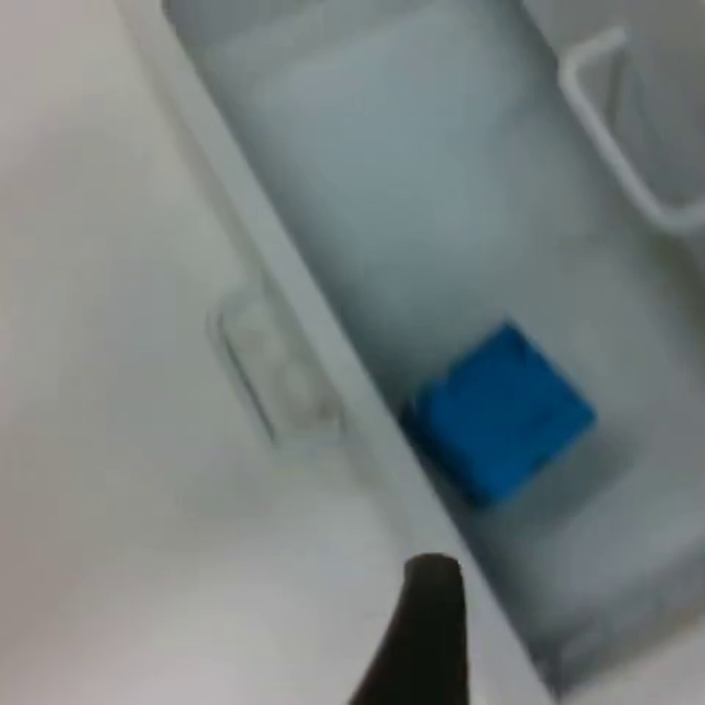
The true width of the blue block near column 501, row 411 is 5.4 cm.
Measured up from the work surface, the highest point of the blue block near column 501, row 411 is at 6.5 cm.
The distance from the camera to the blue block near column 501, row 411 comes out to 31.6 cm.
